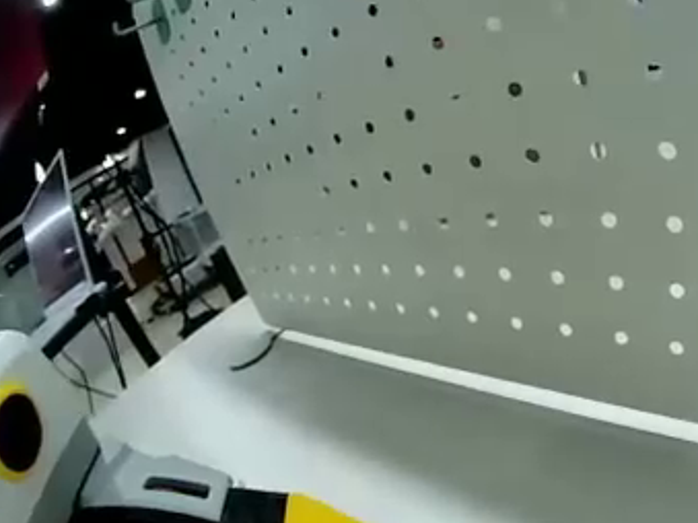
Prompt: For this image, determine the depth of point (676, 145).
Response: Around 10.3 cm.

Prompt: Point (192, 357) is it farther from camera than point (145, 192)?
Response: Nope

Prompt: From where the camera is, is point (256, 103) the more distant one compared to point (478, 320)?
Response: Yep

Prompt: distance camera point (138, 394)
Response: The depth is 45.5 cm.

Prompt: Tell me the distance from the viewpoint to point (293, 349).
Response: 38.2 cm from the camera.

